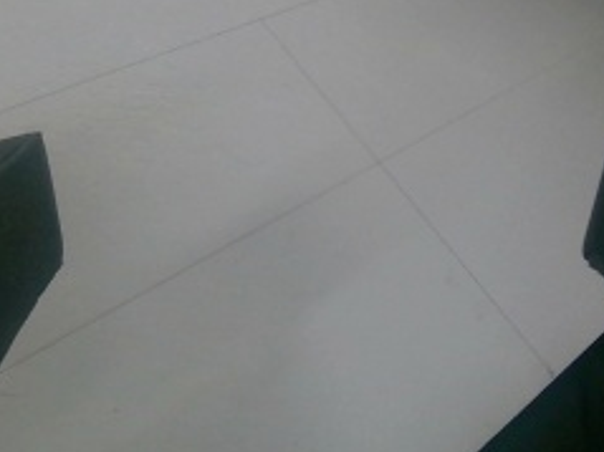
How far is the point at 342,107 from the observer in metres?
0.247

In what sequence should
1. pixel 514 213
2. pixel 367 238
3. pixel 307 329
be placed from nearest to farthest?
pixel 307 329, pixel 367 238, pixel 514 213

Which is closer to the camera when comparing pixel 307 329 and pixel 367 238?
pixel 307 329

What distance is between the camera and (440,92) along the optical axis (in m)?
0.264

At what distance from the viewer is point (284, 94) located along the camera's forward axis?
9.58 inches

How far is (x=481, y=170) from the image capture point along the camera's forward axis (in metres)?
0.248

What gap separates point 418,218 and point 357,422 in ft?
0.283

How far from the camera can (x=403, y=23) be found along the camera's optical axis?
0.917ft

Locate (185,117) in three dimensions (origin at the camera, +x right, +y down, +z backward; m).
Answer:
(-0.049, -0.046, -0.227)

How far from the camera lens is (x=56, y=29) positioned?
23.4cm

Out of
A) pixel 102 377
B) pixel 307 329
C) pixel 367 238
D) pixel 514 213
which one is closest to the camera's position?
pixel 102 377

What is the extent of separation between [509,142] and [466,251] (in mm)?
66

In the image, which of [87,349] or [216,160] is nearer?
[87,349]

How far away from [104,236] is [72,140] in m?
0.044

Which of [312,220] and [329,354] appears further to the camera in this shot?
[312,220]

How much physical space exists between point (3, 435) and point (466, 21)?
27.7cm

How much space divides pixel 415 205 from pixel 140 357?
124 mm

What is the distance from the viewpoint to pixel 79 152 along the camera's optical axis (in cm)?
21.0

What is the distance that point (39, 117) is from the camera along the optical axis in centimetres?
21.3

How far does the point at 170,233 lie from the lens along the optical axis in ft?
0.666

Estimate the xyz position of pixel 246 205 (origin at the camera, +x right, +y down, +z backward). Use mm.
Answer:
(-22, -8, -215)

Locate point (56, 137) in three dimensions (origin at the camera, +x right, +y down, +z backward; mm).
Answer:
(-96, -35, -211)

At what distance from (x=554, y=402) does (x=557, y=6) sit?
0.226 m
